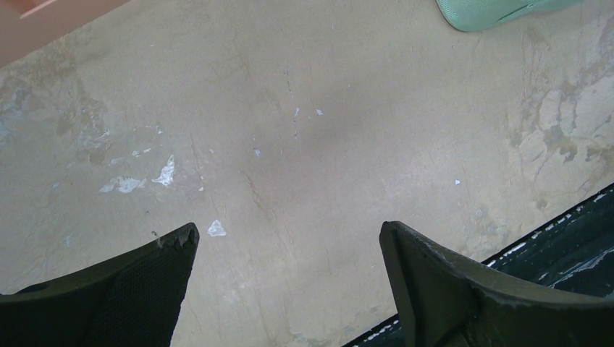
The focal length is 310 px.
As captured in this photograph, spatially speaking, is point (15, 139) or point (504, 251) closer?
point (15, 139)

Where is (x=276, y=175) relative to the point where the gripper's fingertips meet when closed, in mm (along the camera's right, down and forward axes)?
(-27, -26, 156)

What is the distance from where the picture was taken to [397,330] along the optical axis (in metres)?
0.338

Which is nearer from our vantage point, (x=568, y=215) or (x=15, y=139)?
(x=15, y=139)

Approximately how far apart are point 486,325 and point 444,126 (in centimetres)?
28.2

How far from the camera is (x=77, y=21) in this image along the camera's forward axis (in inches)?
10.24

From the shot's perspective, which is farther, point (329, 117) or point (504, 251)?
point (504, 251)

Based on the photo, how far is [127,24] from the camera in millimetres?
272

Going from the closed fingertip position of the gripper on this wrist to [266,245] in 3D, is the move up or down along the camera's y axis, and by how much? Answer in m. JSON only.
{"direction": "down", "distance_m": 0.044}

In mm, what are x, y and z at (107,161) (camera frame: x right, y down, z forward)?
(-187, -14, 283)

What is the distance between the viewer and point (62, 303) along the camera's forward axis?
68 millimetres

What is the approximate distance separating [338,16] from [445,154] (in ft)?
0.575

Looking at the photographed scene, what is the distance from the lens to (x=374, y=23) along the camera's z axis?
0.985ft

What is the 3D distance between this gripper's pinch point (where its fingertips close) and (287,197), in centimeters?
16.1

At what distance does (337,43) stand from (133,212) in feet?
0.826

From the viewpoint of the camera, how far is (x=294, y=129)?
302 mm

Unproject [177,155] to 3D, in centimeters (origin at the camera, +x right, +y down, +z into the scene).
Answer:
(-12.6, -1.9, 29.0)

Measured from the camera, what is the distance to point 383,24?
0.989 ft

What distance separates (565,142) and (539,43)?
11.3cm

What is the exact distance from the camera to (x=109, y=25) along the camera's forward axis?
0.271m

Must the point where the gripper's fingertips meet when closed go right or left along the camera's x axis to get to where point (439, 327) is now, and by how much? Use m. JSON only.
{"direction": "right", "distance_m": 0.048}

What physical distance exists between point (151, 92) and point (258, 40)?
10.9 centimetres

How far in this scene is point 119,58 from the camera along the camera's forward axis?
0.275 m

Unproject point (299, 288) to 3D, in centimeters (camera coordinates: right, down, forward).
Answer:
(-1.3, 11.6, 32.1)

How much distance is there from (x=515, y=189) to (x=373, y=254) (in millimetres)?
174
